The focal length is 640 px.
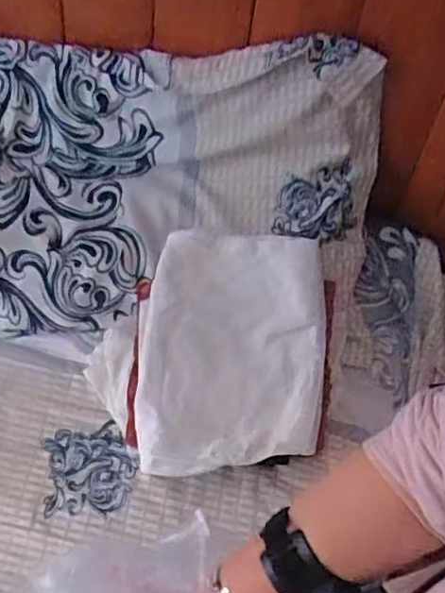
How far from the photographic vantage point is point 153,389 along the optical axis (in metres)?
0.735

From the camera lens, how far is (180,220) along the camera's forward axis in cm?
90.8

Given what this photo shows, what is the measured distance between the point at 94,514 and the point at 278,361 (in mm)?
292

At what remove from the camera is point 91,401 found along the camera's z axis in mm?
843

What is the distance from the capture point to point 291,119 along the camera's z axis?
0.865 m

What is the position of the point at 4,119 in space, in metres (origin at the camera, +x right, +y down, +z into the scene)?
(-0.309, -0.242, 0.970)

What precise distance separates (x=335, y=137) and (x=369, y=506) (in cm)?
58.5

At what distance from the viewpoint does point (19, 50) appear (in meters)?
0.946

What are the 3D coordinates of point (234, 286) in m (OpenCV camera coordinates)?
(0.015, -0.008, 0.820)

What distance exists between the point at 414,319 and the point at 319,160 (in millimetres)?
263

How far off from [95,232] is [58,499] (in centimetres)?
36.6

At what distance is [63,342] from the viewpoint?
896mm

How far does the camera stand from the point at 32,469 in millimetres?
789

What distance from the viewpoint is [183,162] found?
2.998ft

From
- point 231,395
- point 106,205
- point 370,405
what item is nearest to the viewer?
point 231,395

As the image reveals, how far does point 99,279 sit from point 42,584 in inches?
16.16

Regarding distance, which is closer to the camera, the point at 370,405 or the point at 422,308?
the point at 370,405

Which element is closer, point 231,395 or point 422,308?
point 231,395

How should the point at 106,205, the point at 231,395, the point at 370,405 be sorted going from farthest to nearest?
the point at 106,205
the point at 370,405
the point at 231,395

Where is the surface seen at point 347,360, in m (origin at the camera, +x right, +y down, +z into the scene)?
(0.169, 0.090, 0.878)

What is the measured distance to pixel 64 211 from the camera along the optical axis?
93.7 cm

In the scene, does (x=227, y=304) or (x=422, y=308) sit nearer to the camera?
(x=227, y=304)

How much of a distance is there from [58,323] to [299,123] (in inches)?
16.20
